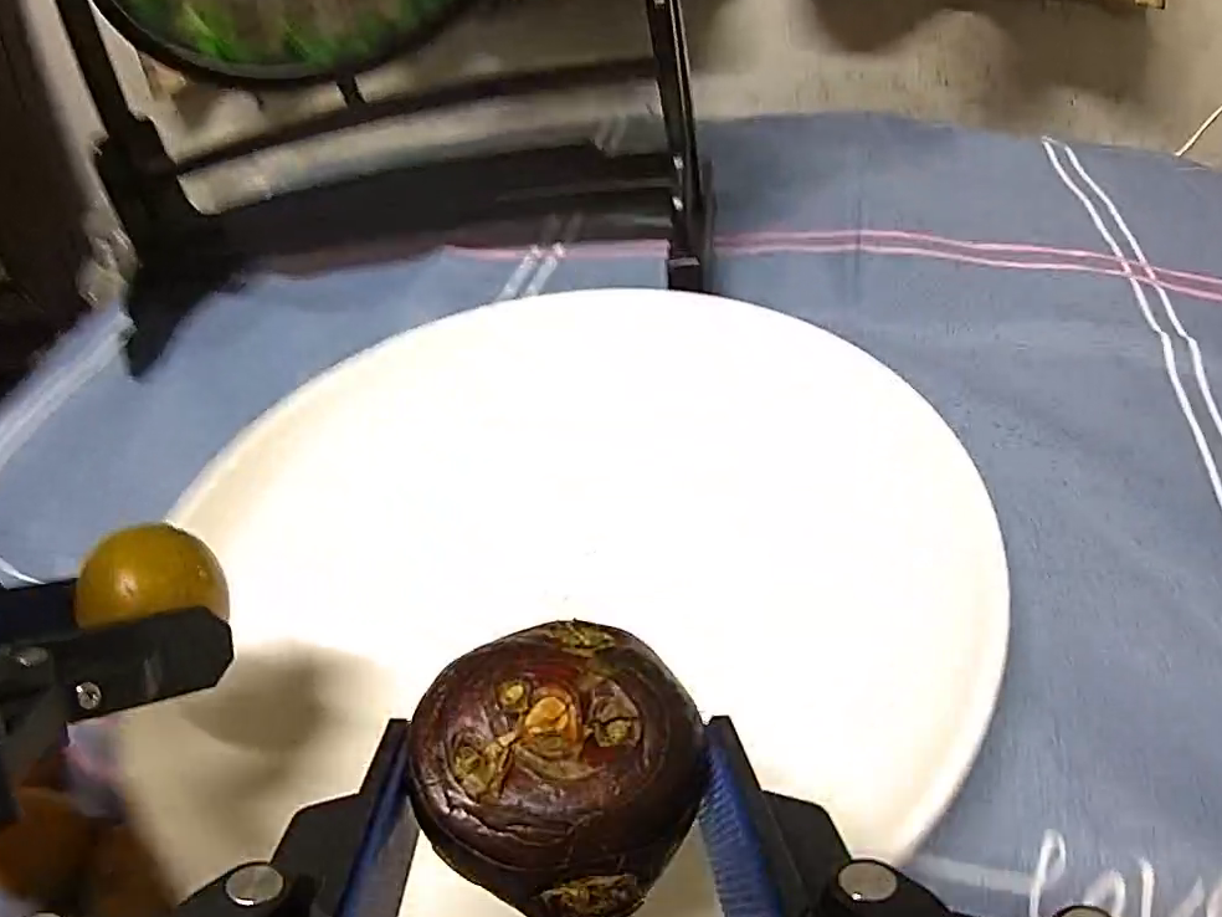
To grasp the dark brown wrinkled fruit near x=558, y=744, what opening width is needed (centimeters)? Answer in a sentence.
I'd put it at 4.4 cm.
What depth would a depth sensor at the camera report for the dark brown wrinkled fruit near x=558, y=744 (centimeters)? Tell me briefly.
Somewhere near 10.5 cm.
